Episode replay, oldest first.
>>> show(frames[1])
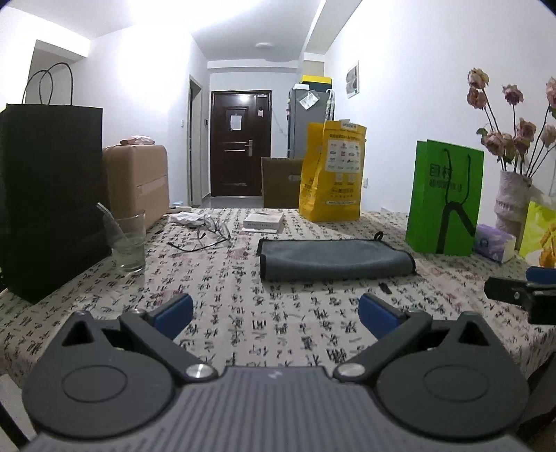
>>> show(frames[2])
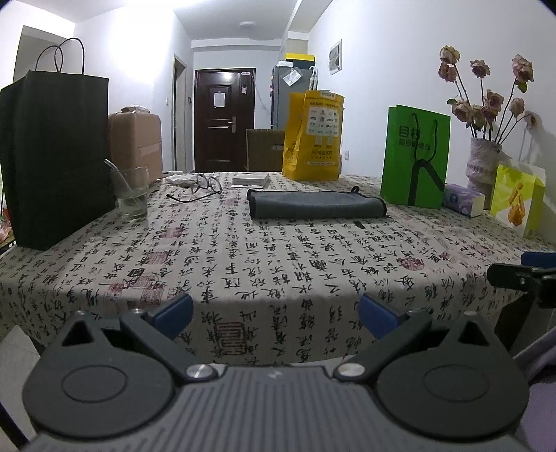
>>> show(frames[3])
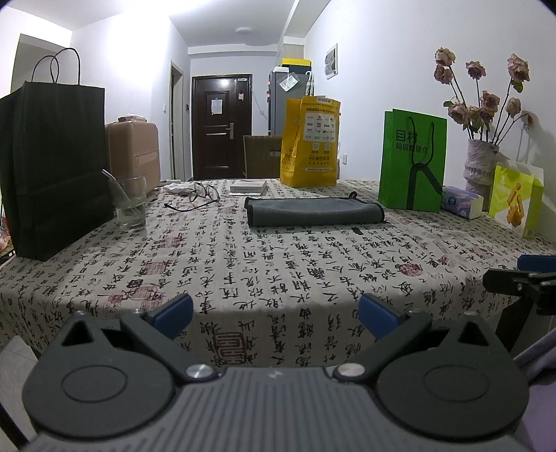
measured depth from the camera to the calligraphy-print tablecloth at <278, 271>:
0.34 m
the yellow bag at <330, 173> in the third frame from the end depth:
0.73 m
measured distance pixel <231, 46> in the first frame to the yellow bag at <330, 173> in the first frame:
4.01 m
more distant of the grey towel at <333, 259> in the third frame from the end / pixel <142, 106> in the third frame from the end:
pixel <142, 106> in the third frame from the end
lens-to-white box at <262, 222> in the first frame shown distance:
0.69 m
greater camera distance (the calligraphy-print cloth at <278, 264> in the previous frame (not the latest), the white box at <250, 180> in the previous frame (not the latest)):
the white box
